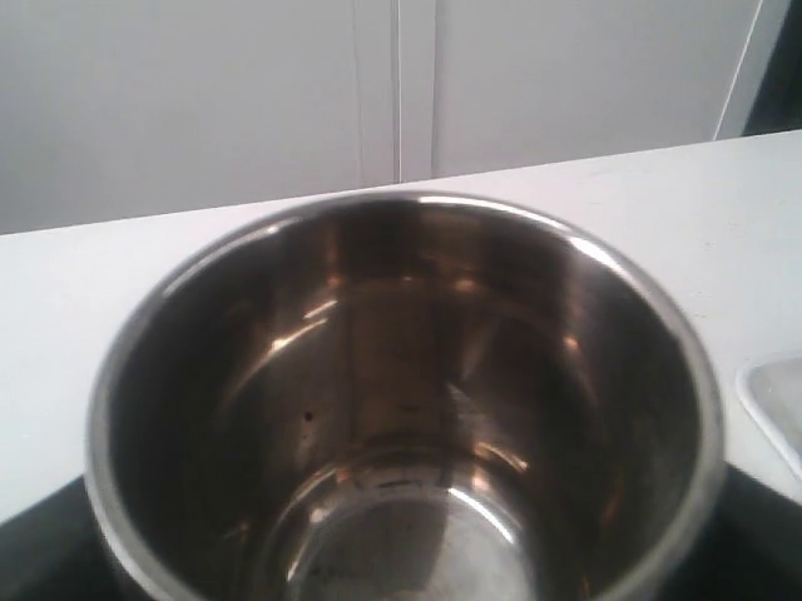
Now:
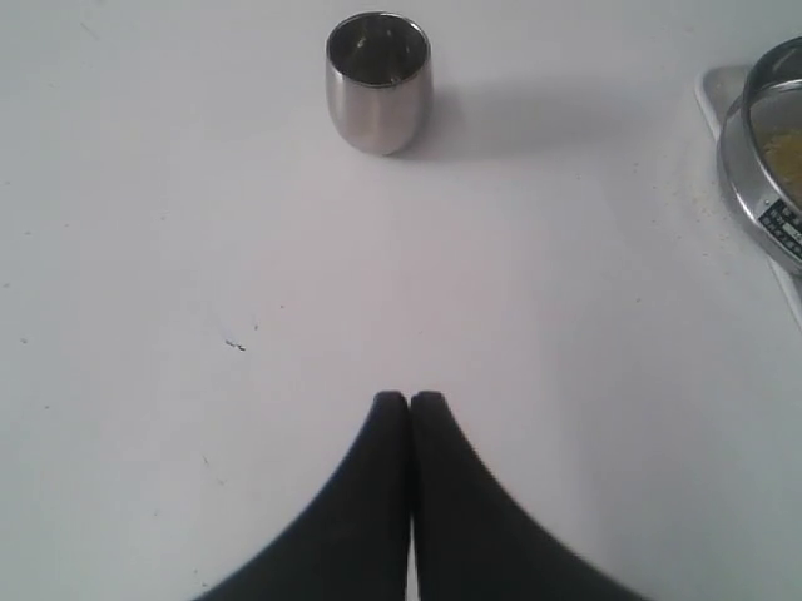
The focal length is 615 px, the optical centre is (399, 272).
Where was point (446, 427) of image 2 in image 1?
on the gripper
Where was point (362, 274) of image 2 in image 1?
out of view
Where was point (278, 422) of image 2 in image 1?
out of view
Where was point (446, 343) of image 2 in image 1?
out of view
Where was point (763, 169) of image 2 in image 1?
out of view
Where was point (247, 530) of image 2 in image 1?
out of view
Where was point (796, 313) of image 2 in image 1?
out of view
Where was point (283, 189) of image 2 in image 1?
out of view
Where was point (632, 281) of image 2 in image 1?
out of view
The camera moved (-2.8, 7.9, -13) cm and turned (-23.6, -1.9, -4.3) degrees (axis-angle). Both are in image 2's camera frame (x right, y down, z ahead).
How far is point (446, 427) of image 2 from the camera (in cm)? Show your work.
In image 1: it moves with the camera, so can't triangulate
Depth: about 9.9 cm
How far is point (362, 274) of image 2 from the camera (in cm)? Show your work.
In image 1: out of view, so can't triangulate
Depth: about 40.6 cm
